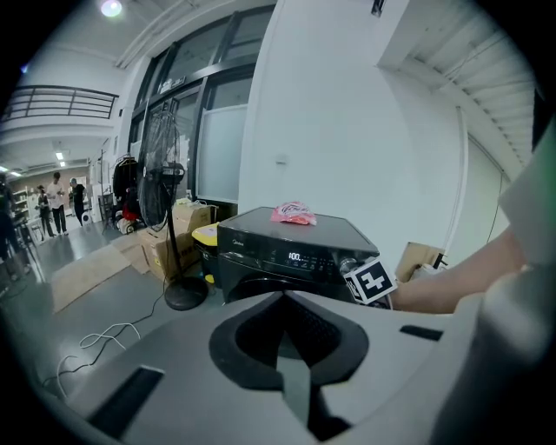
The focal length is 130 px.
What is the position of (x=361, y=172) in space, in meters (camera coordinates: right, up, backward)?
(0.660, 0.415, -0.920)

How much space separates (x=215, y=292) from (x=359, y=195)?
1.554m

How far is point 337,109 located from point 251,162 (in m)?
0.864

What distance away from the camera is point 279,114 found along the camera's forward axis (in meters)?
0.929

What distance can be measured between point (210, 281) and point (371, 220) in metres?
1.613

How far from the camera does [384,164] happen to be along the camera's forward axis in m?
0.853

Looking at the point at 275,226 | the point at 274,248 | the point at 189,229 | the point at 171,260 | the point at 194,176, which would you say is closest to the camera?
the point at 274,248

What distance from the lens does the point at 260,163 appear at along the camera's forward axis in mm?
1089

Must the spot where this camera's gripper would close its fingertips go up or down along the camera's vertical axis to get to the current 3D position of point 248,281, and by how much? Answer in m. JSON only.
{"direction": "down", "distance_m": 0.160}

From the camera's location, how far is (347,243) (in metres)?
0.410

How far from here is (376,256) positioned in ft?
1.171

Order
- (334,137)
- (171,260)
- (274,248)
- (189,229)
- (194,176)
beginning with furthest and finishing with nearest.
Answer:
(194,176), (189,229), (171,260), (334,137), (274,248)

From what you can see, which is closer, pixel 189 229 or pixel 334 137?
pixel 334 137

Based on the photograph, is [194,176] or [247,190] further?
[194,176]

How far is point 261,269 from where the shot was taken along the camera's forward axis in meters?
0.444

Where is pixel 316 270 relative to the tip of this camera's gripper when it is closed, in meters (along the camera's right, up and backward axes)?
(0.110, -0.098, -0.291)

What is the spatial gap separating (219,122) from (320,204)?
162.5 cm

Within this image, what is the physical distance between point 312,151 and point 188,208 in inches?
53.67

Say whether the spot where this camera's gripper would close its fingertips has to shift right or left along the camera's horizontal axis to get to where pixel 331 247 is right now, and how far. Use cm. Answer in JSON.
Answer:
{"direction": "right", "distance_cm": 14.8}

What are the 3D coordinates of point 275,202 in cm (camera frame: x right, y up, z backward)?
(-3.8, 18.6, -115.7)

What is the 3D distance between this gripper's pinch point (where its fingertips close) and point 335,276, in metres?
0.355

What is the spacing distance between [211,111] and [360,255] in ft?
7.289

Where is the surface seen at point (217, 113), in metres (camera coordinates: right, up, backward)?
(-0.821, 1.454, -1.325)

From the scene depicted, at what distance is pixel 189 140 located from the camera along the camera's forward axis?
4.820ft

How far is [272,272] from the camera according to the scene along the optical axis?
0.435 m

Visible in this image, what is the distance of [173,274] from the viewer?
1.043 meters

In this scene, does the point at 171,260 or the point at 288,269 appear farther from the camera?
the point at 171,260
